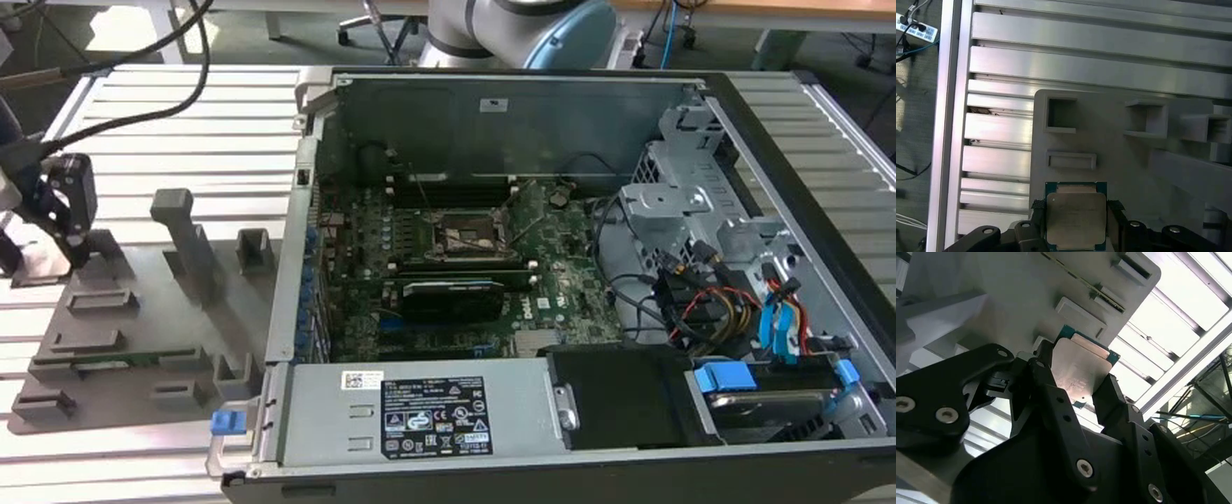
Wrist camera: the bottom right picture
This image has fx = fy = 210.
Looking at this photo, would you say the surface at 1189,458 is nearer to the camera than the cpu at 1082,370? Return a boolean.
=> true
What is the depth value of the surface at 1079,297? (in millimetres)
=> 216 mm
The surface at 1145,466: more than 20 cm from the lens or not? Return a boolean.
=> false
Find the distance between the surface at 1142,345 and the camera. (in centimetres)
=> 24.8 cm
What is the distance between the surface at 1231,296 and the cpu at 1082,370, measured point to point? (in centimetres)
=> 20.5 cm
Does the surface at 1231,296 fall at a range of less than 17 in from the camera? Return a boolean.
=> true
